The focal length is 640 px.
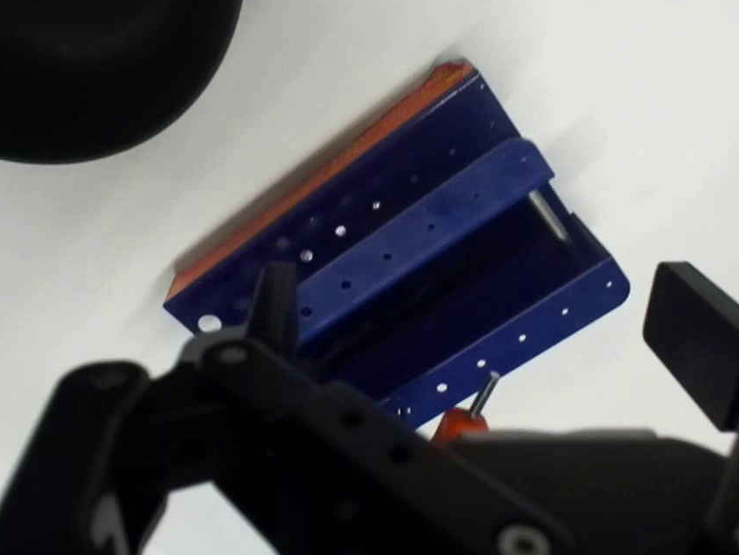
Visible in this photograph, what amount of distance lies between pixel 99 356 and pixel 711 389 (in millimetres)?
325

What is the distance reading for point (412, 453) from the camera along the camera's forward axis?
0.264 ft

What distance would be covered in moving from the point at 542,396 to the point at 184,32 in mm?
277

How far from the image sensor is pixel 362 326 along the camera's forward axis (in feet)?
1.065

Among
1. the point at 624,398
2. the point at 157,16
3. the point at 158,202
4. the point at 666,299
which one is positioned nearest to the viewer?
the point at 666,299

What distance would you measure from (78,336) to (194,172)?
12.1 cm

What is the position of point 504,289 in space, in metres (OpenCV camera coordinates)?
(0.063, 0.006, 0.296)

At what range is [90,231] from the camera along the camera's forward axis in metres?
0.334

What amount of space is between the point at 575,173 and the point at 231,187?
0.176 m

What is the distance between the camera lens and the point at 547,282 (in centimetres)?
28.4

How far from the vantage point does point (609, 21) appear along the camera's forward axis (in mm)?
295

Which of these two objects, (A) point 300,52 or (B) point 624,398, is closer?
(A) point 300,52

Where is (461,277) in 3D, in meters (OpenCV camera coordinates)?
(0.045, 0.000, 0.312)

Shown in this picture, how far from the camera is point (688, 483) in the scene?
8.4 cm

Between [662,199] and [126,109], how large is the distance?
0.872 ft

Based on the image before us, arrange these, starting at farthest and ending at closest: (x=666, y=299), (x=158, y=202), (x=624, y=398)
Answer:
1. (x=624, y=398)
2. (x=158, y=202)
3. (x=666, y=299)

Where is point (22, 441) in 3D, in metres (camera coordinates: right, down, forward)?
(-0.211, 0.100, 0.390)

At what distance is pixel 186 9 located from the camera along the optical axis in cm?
27.8

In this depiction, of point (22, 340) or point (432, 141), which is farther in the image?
point (22, 340)

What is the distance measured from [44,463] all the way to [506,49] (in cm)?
27.4

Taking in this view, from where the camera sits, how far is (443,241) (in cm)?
26.6

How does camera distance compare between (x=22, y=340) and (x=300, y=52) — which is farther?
(x=22, y=340)

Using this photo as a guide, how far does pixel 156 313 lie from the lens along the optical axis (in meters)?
0.355
